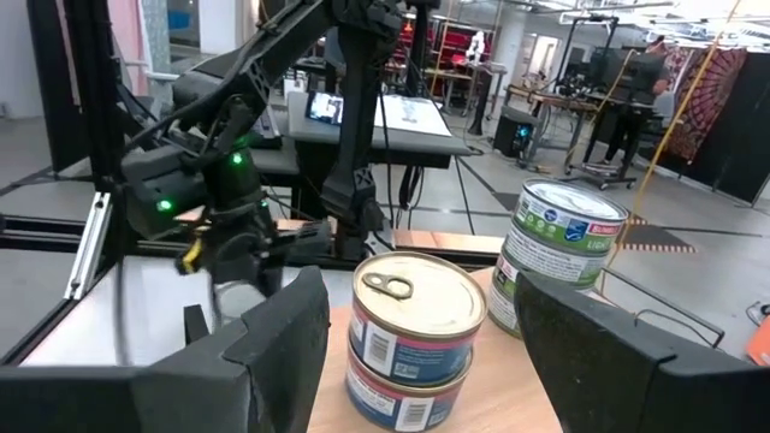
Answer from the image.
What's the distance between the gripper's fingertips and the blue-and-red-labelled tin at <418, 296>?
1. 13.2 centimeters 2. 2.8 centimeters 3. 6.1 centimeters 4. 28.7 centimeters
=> 1.
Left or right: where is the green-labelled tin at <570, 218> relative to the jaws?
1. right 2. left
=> 1.
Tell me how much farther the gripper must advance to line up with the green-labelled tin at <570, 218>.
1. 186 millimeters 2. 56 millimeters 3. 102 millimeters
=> 1.
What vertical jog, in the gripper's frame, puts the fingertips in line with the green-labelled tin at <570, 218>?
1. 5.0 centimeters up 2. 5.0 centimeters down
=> 2.
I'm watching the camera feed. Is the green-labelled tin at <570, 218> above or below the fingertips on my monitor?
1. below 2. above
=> 2.
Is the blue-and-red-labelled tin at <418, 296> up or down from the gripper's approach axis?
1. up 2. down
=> 2.
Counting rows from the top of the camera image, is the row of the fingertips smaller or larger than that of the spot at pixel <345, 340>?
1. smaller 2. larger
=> 1.
